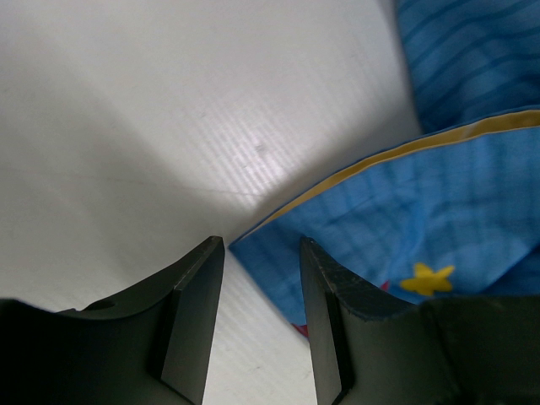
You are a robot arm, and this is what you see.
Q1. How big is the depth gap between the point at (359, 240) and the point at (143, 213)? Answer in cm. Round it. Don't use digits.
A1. Three centimetres

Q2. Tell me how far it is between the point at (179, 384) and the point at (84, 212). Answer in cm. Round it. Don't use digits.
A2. Eight centimetres

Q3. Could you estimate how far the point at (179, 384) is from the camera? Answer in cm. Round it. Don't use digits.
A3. Eight centimetres

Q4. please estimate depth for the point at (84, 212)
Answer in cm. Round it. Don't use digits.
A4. Twelve centimetres

